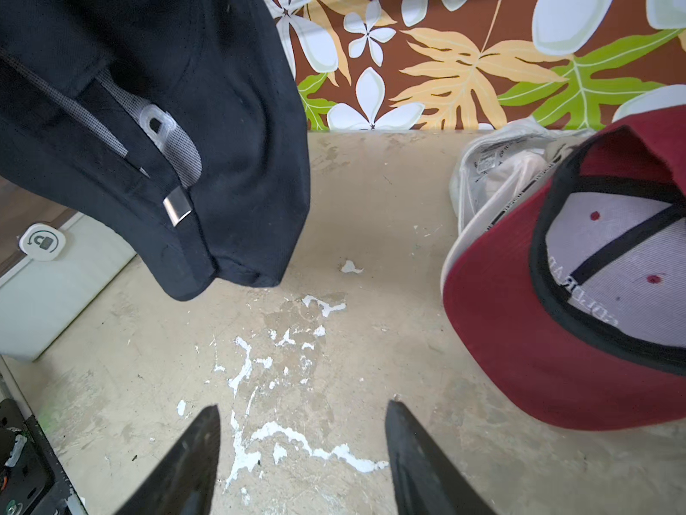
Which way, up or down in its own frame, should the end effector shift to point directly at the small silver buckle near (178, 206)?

Up.

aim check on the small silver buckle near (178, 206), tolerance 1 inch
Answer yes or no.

No.

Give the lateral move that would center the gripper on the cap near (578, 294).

Right: 10.2 inches.

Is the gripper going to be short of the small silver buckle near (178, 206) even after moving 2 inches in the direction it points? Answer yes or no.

Yes.

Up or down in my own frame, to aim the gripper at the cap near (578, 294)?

Down.

